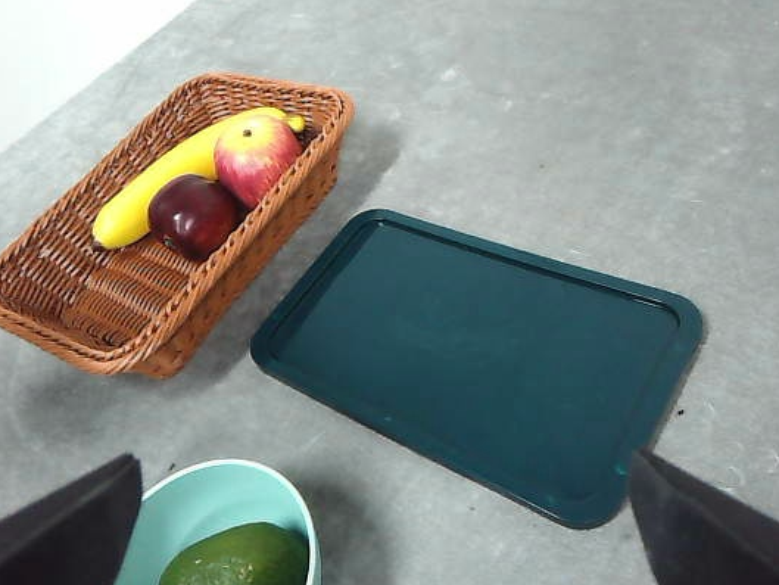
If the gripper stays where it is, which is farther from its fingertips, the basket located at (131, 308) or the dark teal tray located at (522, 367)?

the basket

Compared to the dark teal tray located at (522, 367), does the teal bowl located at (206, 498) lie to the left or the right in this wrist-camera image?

left

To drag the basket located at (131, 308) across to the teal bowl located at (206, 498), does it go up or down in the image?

down

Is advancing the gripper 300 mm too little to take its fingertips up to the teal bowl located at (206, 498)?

no

